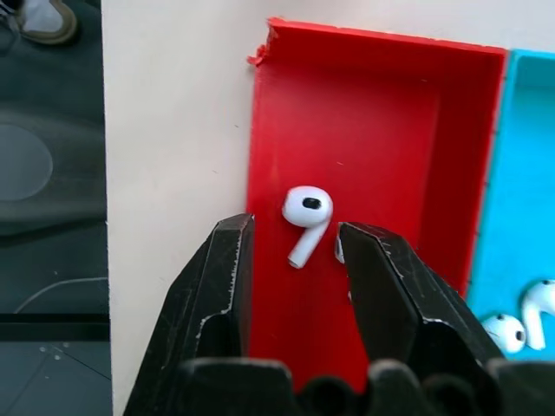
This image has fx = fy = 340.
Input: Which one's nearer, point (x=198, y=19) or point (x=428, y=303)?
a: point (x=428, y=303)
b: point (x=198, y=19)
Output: a: point (x=428, y=303)
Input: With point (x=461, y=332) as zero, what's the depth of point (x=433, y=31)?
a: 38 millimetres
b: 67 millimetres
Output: b: 67 millimetres
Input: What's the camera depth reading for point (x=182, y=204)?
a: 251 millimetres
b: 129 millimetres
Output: b: 129 millimetres
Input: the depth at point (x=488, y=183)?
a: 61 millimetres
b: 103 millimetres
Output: b: 103 millimetres
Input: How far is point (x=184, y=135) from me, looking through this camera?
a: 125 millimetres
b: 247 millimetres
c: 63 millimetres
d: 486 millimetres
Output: a: 125 millimetres
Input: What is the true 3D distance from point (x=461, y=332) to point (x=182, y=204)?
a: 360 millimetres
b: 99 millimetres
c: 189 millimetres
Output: b: 99 millimetres
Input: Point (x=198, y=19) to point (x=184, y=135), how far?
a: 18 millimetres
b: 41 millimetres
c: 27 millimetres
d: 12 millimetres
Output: b: 41 millimetres
